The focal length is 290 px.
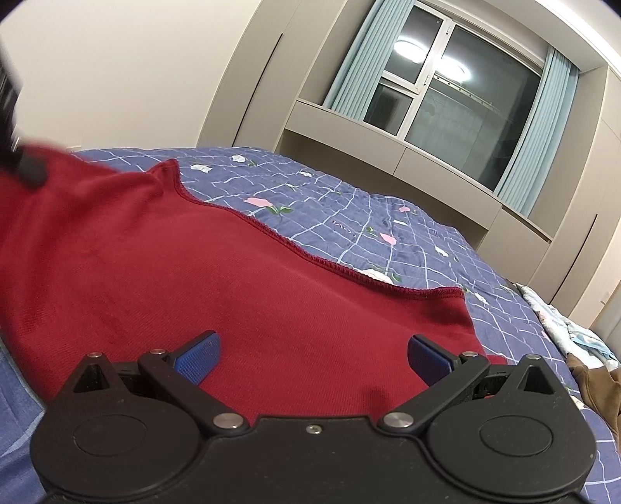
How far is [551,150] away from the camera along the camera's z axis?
5.011 ft

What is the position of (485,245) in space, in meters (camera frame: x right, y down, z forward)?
(1.018, -0.128, 1.509)

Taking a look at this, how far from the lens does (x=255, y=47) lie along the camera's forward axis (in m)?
1.396

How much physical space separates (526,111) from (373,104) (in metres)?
1.400

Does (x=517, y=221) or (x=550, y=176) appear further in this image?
(x=550, y=176)

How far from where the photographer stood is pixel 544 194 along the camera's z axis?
160.2 cm

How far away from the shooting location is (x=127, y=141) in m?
1.113

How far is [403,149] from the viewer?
1458 mm

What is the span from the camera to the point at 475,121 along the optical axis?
1908mm

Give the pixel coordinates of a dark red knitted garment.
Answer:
[241,295]

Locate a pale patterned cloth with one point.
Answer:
[575,330]

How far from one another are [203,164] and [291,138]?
1271 mm

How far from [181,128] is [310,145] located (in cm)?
79.4

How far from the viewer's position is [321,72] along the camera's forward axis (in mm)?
1577

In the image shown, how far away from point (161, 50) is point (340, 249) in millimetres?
1381

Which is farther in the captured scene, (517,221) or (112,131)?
(517,221)

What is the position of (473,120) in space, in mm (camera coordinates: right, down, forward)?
(1310, -1203, 1909)

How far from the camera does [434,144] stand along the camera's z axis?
6.658 feet

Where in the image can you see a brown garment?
(598,388)

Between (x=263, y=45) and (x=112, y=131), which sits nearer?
(x=112, y=131)

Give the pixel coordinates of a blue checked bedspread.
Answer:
(388, 233)
